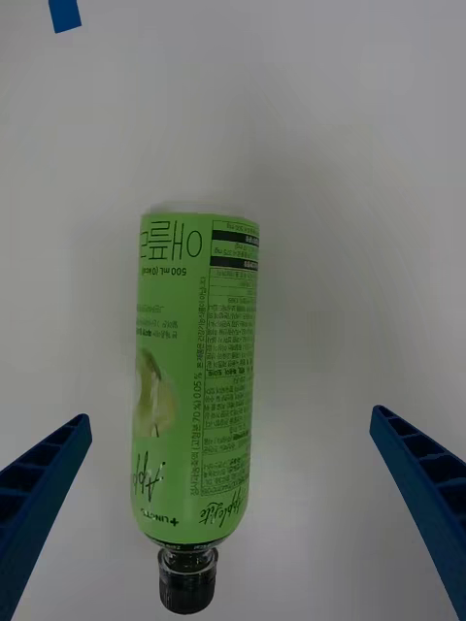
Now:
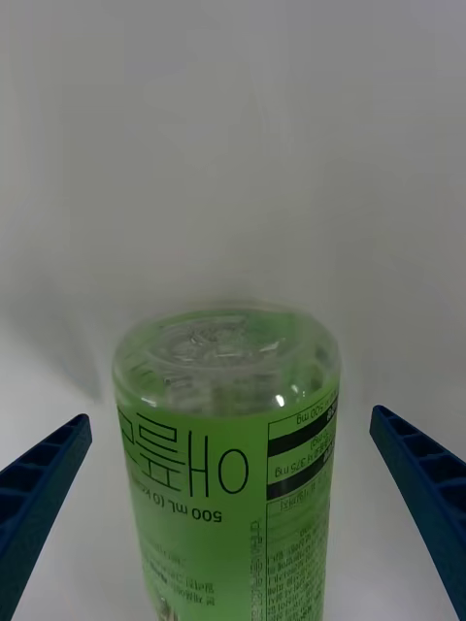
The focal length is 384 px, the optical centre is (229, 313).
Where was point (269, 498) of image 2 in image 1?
[211, 264]
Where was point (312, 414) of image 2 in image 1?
[236, 228]
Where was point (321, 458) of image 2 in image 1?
[242, 261]
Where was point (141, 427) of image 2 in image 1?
[152, 229]
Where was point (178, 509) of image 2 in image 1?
[164, 271]
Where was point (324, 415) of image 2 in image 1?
[243, 235]
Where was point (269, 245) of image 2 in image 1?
[232, 200]
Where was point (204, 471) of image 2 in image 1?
[180, 243]
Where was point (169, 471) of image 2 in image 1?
[163, 248]
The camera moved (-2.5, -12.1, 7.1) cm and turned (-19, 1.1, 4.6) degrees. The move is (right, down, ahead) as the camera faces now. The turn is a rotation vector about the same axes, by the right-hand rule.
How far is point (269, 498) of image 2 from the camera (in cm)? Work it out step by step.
Same point in image 1: (211, 264)
Lens distortion: small
Corrected for the turn = (211, 264) rotated by (19, -1.1, -4.6) degrees = (191, 126)
Parallax in y = 126 - 498 = -372 px
Pixels from centre = 126 - 313 = -187 px
Depth = (focal length * move down - pixels from centre * move ahead) / parallax = (384 * (-12.1) - (-187) * 7.1) / (-372) = (-4646.4 - (-1327.7)) / (-372) = -3318.7 / (-372) = 8.9 cm
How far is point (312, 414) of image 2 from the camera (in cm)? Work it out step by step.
Same point in image 1: (236, 228)
Lens distortion: small
Corrected for the turn = (236, 228) rotated by (19, -1.1, -4.6) degrees = (216, 78)
Parallax in y = 78 - 414 = -336 px
Pixels from centre = 78 - 313 = -235 px
Depth = (focal length * move down - pixels from centre * move ahead) / parallax = (384 * (-12.1) - (-235) * 7.1) / (-336) = (-4646.4 - (-1668.5)) / (-336) = -2977.9 / (-336) = 8.9 cm
